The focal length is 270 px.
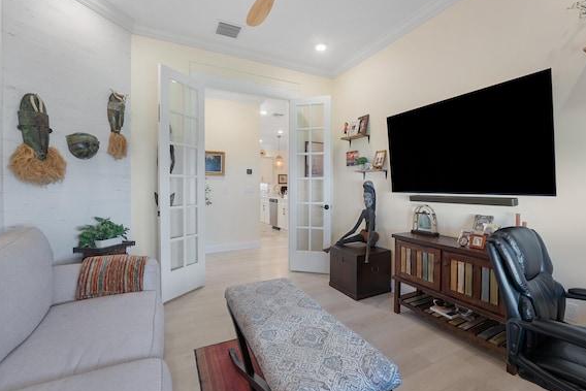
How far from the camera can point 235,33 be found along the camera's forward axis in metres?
3.00

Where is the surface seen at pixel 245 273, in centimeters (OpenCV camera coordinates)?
(-64, 105, 368)

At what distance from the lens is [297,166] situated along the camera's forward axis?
148 inches

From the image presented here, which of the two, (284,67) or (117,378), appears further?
(284,67)

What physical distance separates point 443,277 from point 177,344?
211 cm

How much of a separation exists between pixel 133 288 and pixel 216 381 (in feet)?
2.68

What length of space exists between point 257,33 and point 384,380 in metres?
3.28

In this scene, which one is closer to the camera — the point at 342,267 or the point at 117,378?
the point at 117,378

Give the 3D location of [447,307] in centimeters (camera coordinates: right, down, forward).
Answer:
(133, 96, 227)

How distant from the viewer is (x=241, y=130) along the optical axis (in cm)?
522

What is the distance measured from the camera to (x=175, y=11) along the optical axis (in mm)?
2644

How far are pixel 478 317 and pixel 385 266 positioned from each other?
973 mm

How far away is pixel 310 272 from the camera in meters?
3.72

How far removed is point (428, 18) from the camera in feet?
8.17

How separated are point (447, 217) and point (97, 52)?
3626mm

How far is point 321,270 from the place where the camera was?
3692 mm

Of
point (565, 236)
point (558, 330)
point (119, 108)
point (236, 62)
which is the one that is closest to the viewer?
point (558, 330)

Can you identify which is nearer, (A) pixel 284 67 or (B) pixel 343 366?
(B) pixel 343 366

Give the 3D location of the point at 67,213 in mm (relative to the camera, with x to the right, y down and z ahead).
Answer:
(-1925, 146, 2389)

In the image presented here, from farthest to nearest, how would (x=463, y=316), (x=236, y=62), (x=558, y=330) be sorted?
(x=236, y=62) → (x=463, y=316) → (x=558, y=330)

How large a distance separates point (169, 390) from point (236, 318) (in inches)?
20.7

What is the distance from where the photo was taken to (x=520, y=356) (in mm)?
1154

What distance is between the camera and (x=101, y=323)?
146 centimetres
